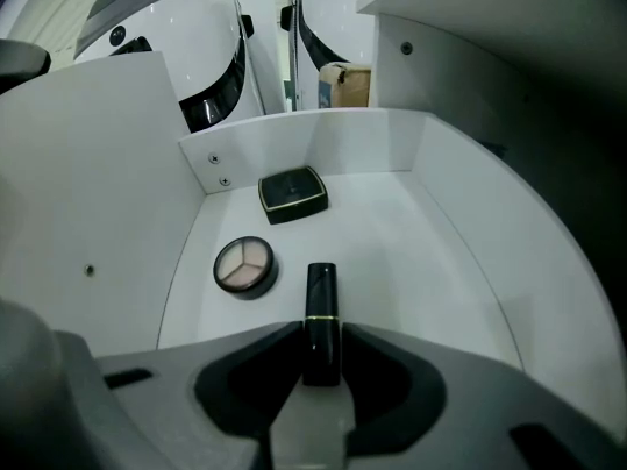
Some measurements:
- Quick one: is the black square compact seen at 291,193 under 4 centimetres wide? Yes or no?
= no
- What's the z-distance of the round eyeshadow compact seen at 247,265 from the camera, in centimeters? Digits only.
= 12.5
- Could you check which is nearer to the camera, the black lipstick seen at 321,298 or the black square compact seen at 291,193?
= black lipstick
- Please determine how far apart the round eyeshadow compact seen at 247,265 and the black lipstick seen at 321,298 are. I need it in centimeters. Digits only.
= 6.0
